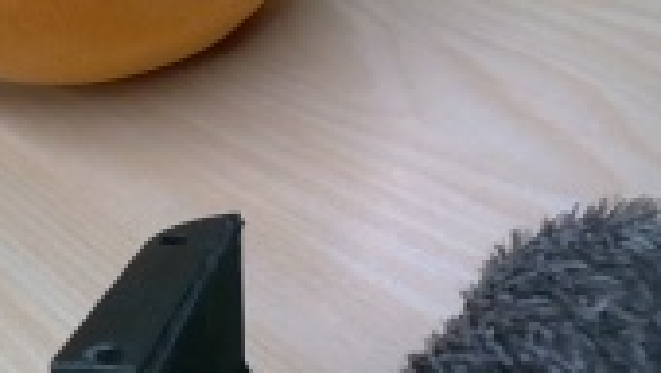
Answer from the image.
Prompt: How much distance separates the camera from the point at [332, 79] (inches)? A rough figure will do.
Response: 9

Prompt: Which is the more distant of the point at [340, 328] and the point at [316, 25]?
Response: point at [316, 25]

Prompt: I'd like the distance from the camera to the point at [126, 141]. In inches, please. A rough figure will do.
Response: 9

Prompt: Give the depth of the point at [425, 56] relative to the camera. In inches, please. A rough figure will do.
Response: 9

Prompt: does the point at [546, 149] sit further than 10in away from the lens
(yes/no)
Response: No

Prompt: Would you say the point at [17, 48] sits under 4in away from the camera? (yes/no)
Response: No

Prompt: How far would I have to move to get from the point at [546, 149] to the point at [316, 25] in a straight line (inches)? A rough figure will do.
Response: 3

